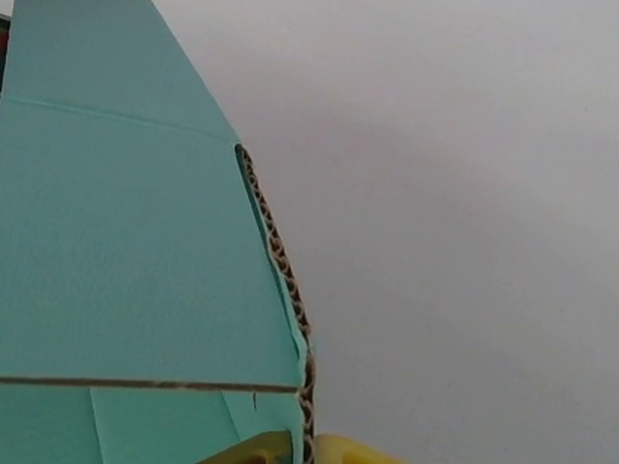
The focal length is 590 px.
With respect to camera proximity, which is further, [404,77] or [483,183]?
[404,77]

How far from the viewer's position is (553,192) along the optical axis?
30.9 cm

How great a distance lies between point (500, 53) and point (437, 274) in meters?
0.16

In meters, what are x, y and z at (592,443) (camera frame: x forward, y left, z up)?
(0.246, -0.121, -0.091)

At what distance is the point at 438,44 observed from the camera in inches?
14.70

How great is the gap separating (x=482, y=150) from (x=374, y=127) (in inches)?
2.49

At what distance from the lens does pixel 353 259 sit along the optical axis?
0.31 meters

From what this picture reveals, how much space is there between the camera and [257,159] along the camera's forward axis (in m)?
0.35

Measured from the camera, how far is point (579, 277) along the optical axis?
0.28 m

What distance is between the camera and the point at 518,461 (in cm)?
24.7

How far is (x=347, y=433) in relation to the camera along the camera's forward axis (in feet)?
0.86

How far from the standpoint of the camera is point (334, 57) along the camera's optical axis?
0.38m

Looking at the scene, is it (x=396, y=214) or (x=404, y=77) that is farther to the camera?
(x=404, y=77)

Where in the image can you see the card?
[108,282]

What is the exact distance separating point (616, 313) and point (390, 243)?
112mm

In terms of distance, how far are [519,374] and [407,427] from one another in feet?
0.19

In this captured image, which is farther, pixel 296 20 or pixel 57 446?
pixel 296 20

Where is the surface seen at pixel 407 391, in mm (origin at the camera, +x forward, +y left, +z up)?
(269, -45, -74)
